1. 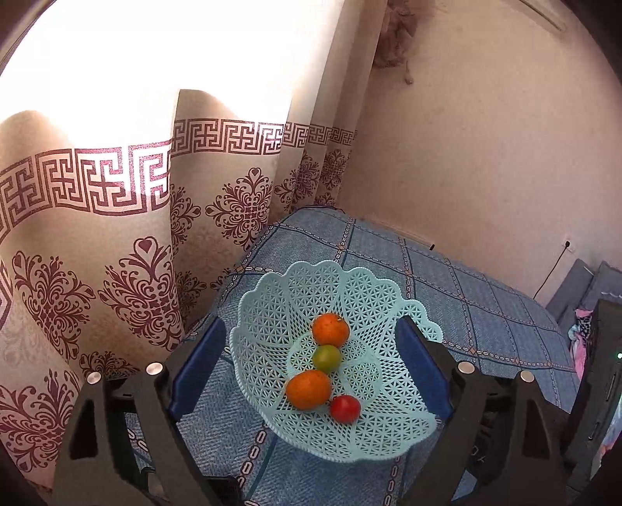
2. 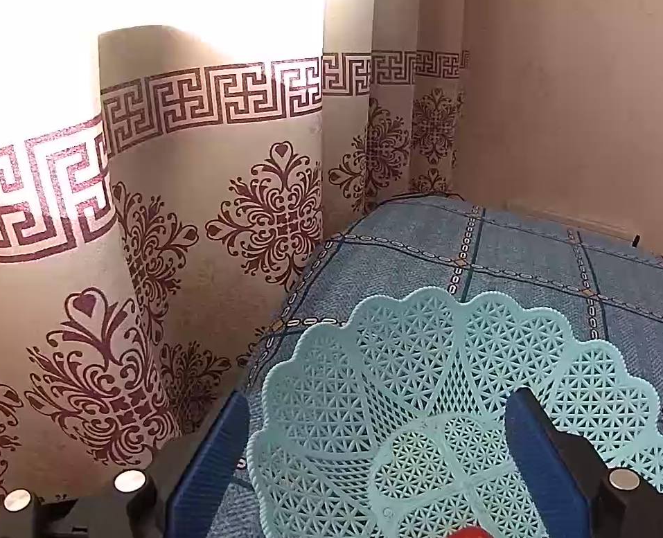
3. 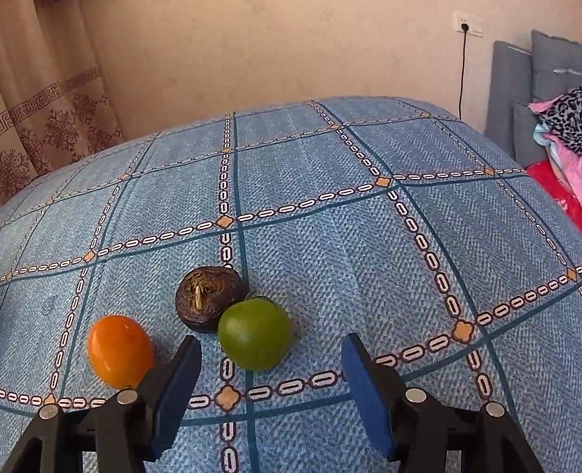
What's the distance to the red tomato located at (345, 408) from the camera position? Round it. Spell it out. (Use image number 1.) Seven inches
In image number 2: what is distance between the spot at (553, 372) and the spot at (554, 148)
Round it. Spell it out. Thirty-nine inches
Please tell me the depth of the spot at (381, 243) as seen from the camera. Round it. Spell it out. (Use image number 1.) Nineteen inches
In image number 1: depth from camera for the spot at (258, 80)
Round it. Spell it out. Eleven inches
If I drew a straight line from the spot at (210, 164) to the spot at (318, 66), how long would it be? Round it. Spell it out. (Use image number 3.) Thirty-six inches
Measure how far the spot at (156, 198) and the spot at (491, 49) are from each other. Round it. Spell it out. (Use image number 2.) Thirty-nine inches
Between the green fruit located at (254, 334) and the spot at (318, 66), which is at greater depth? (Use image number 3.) The spot at (318, 66)
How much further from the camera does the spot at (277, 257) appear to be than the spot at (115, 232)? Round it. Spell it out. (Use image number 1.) Nine inches
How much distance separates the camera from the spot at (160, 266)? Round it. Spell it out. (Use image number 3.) Seven inches
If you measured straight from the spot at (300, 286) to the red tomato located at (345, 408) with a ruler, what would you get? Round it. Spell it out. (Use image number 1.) Six inches
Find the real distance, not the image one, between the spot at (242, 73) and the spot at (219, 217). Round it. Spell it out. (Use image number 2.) Five inches
